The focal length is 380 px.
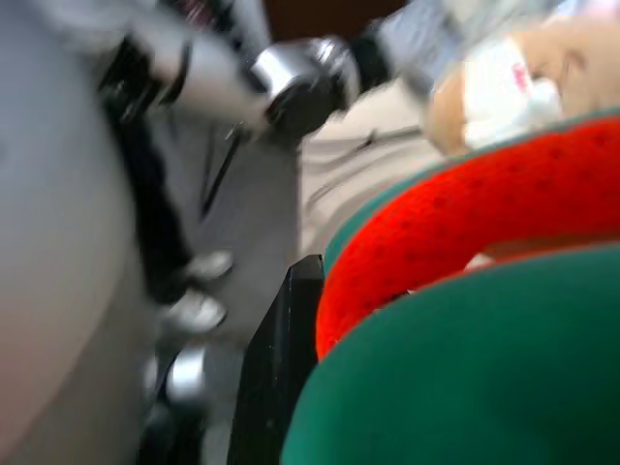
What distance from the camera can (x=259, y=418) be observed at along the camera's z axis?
0.211 feet

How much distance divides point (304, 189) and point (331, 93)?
0.165 m

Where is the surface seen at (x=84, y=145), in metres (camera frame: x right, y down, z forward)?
(-0.116, -0.045, 0.199)

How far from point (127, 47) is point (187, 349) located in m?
0.326

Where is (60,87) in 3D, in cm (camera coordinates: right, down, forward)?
(-12.4, -7.3, 19.2)

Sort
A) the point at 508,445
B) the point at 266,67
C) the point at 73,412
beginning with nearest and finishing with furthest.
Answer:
the point at 508,445, the point at 73,412, the point at 266,67

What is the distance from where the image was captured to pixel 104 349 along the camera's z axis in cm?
20.3

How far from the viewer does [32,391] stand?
0.164 m

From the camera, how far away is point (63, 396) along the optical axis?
0.180m

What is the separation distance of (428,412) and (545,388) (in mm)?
18

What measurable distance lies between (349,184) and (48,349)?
35.3 cm

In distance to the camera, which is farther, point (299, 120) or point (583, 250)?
point (299, 120)

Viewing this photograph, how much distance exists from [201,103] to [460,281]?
273mm

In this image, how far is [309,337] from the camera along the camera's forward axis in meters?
0.071

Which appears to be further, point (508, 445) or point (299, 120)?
point (299, 120)

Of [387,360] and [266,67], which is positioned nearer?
[387,360]

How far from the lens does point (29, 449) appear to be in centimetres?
16.5

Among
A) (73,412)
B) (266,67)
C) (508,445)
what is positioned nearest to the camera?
(508,445)

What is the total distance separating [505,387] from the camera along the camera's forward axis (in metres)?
0.056

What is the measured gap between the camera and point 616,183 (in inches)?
3.33

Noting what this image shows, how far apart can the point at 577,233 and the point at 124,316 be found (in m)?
0.220

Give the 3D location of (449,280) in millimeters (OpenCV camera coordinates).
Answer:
(24, 8, 64)

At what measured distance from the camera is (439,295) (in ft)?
0.205
